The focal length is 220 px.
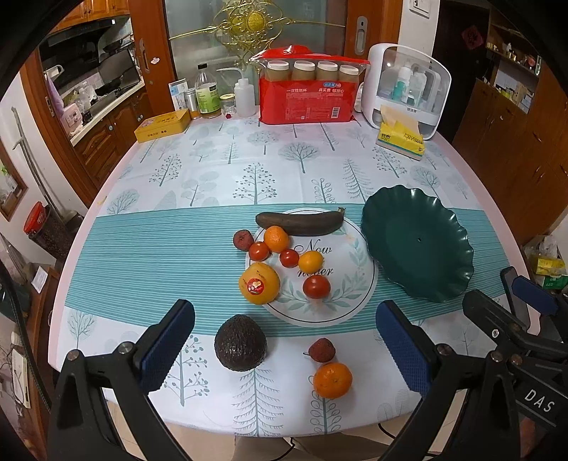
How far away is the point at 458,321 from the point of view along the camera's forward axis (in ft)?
0.834

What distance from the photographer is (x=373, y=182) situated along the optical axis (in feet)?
1.408

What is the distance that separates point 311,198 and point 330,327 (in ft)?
0.766

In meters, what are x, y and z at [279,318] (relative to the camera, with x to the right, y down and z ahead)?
(-0.004, 0.104, 0.276)

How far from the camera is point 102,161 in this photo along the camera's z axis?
1063mm

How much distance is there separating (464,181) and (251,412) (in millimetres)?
731

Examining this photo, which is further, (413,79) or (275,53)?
(413,79)

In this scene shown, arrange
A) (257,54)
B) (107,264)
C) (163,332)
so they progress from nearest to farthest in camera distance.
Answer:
(163,332)
(107,264)
(257,54)

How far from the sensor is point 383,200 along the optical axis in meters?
0.374

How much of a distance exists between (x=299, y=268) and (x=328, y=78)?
0.502 metres

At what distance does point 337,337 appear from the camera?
0.856 ft

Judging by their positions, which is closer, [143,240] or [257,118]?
[143,240]

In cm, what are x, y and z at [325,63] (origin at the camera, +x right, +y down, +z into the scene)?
(11.4, -47.0, 43.1)

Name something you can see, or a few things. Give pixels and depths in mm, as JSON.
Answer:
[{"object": "table", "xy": [213, 170], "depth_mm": 450}, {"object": "lychee", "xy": [321, 350], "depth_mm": 229}, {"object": "avocado", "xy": [240, 343], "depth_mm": 204}, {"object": "mandarin", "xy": [333, 380], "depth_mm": 200}, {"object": "sticker", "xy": [259, 284], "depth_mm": 253}]

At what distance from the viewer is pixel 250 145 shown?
50.6 cm

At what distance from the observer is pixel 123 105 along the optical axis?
114.3 cm

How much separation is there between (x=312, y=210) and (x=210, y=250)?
0.188 metres

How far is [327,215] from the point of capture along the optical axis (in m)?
0.341
